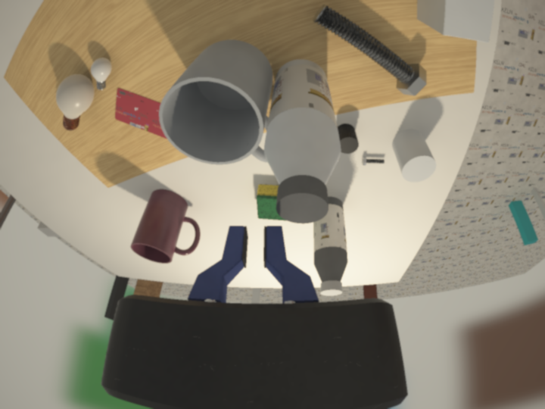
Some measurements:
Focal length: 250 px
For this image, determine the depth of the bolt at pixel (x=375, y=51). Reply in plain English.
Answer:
The bolt at pixel (x=375, y=51) lies at roughly 17.5 cm from the camera.
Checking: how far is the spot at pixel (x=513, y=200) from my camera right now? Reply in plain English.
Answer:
The image puts the spot at pixel (x=513, y=200) at a depth of 155.7 cm.
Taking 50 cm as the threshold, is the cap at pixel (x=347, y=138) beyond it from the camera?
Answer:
No
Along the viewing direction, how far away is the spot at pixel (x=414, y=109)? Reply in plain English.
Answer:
The distance from the camera to the spot at pixel (x=414, y=109) comes out to 23.9 cm.
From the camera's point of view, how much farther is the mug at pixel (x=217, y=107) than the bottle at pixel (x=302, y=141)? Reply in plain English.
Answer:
The offset in depth of the mug at pixel (x=217, y=107) relative to the bottle at pixel (x=302, y=141) is 11.4 cm.
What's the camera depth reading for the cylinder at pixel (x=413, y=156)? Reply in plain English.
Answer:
The range from the camera to the cylinder at pixel (x=413, y=156) is 23.9 cm.
